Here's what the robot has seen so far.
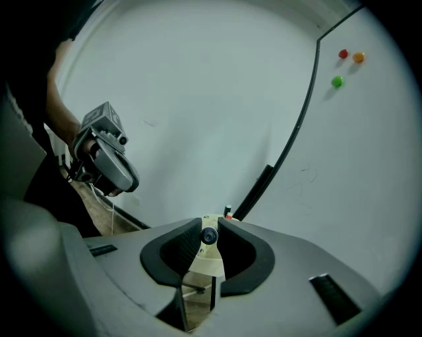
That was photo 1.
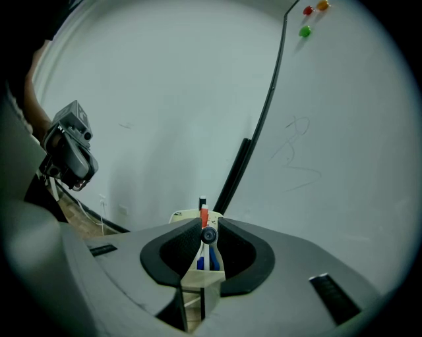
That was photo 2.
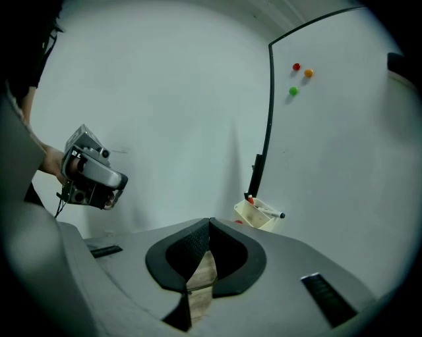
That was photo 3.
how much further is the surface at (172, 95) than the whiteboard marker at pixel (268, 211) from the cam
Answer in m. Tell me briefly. Roughly 0.252 meters.
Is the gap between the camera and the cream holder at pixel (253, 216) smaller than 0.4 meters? yes
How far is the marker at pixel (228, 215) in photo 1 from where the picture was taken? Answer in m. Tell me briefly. 0.225 meters from the camera.
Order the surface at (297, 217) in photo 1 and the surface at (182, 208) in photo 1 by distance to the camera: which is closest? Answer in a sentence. The surface at (297, 217) in photo 1 is in front.
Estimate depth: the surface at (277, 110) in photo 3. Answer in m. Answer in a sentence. I'd say 0.280 meters.
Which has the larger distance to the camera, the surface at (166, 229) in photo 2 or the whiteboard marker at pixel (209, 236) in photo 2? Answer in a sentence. The whiteboard marker at pixel (209, 236) in photo 2, it's more distant.
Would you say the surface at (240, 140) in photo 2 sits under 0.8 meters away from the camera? yes
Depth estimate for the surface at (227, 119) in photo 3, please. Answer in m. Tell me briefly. Approximately 0.697 meters.
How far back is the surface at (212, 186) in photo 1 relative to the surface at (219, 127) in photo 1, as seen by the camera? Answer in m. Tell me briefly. Approximately 0.094 meters.
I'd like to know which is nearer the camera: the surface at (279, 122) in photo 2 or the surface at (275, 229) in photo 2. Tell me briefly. The surface at (275, 229) in photo 2, it seems.
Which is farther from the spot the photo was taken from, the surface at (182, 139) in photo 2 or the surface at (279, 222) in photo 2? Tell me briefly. The surface at (182, 139) in photo 2, by depth.
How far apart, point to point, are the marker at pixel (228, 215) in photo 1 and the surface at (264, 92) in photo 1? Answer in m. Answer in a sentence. They're about 0.744 meters apart.
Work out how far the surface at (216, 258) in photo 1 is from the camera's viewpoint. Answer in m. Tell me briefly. Roughly 0.142 meters.
